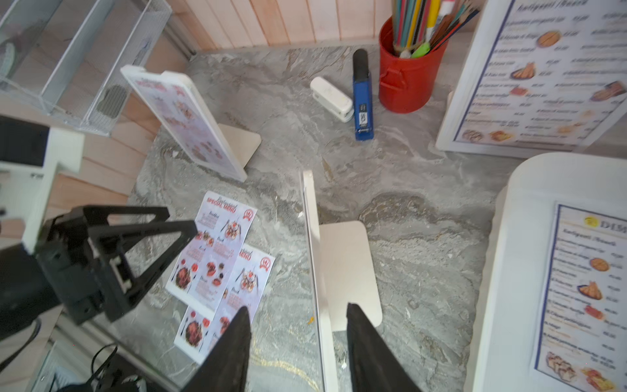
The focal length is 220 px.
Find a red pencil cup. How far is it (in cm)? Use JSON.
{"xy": [406, 75], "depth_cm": 33.0}
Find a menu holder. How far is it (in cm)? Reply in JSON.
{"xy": [218, 146], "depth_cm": 39.0}
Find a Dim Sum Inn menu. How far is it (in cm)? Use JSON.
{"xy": [203, 268], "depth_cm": 44.6}
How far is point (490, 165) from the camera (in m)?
0.340
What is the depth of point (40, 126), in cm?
16.1
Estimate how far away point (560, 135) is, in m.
0.288
